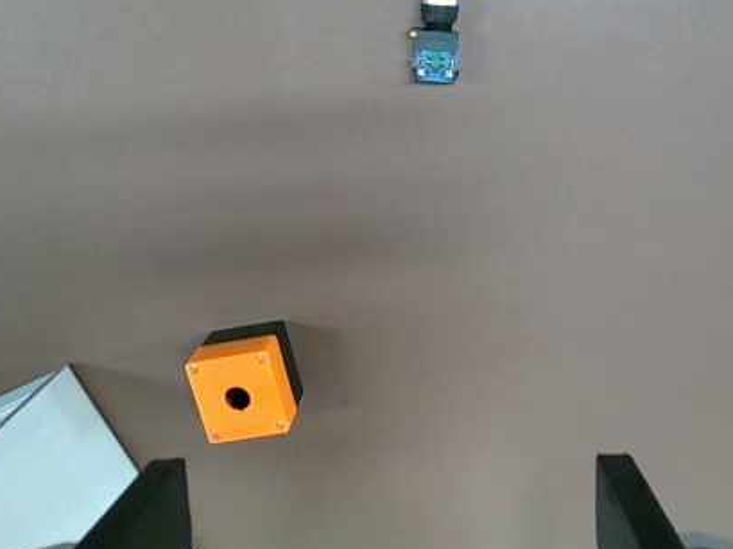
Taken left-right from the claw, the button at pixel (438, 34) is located 1.5 centimetres right.
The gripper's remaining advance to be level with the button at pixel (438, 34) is 38.7 centimetres.
